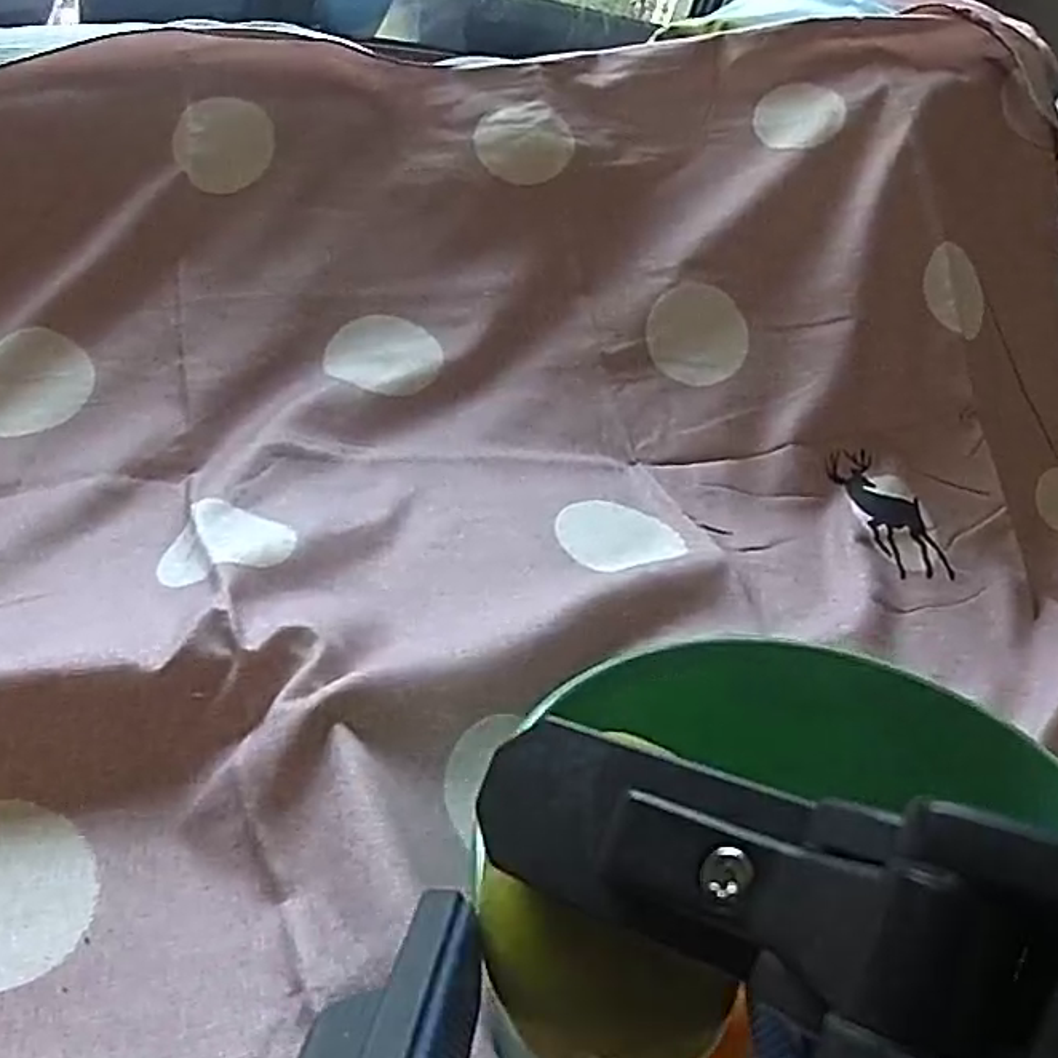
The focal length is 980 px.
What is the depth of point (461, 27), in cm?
112.5
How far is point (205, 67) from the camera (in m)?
0.466
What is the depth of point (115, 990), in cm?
23.4
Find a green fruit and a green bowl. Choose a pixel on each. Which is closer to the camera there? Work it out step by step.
Green fruit: at (608, 1006), depth ≈ 10.5 cm
Green bowl: at (830, 724), depth ≈ 31.6 cm
Compare the depths: 10.5 < 31.6
Answer: green fruit
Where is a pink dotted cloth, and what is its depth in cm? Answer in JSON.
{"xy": [218, 422], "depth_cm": 44.1}
